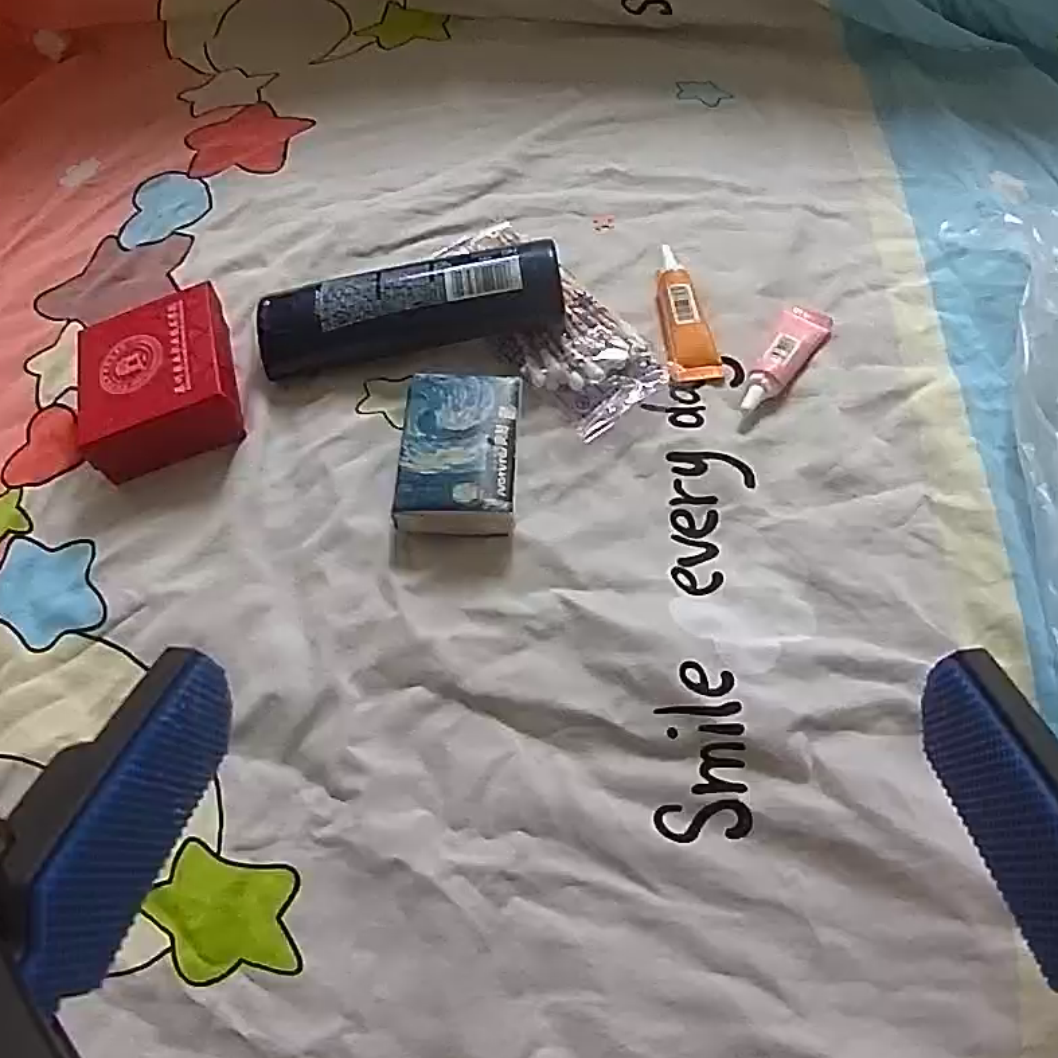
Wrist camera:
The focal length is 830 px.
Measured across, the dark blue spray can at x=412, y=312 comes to 0.037 meters.
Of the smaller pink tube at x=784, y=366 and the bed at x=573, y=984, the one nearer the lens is the bed.
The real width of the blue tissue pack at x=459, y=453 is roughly 0.044 meters.
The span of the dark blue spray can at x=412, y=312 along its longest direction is 0.134 meters.
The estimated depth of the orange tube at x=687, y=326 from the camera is 0.364 meters.
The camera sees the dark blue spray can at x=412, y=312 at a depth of 0.338 meters.
